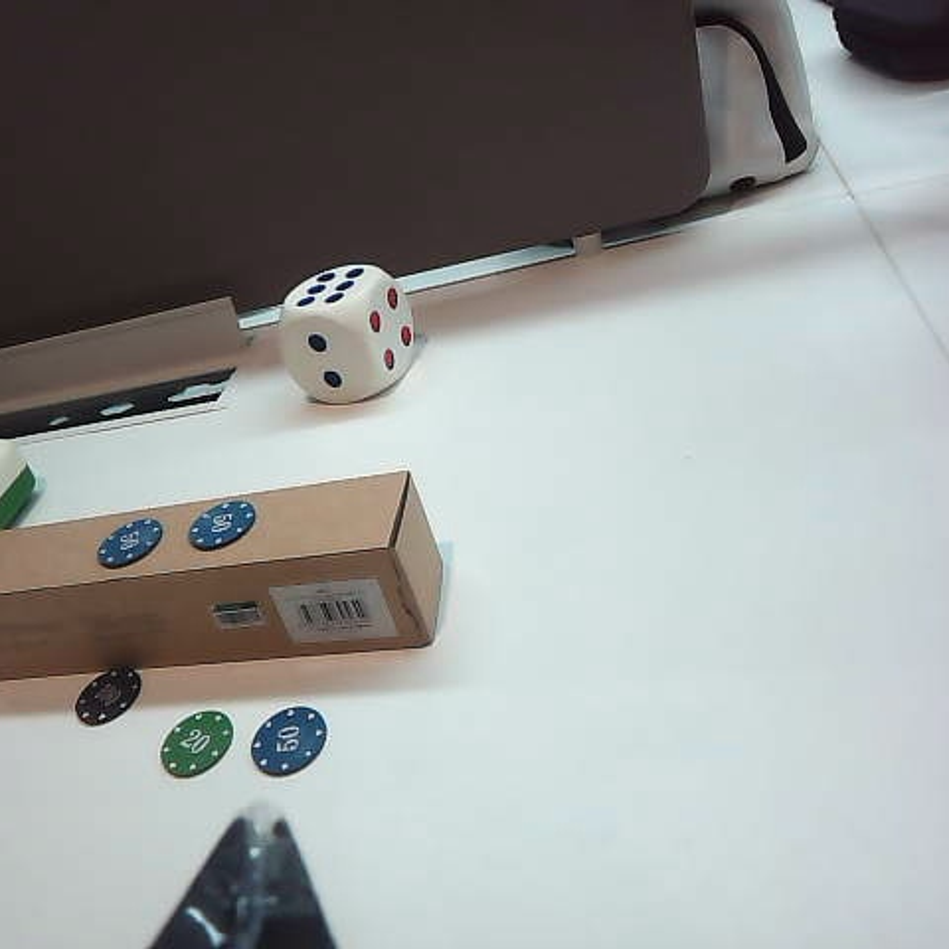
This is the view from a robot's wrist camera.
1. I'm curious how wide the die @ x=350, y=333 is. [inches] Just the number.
4.2
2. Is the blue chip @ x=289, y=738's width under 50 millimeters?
Yes.
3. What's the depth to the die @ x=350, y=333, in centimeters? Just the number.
66.4
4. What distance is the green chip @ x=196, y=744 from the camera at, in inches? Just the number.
18.1
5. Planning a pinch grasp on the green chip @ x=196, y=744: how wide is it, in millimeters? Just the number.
40
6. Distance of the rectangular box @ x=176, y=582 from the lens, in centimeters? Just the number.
47.6
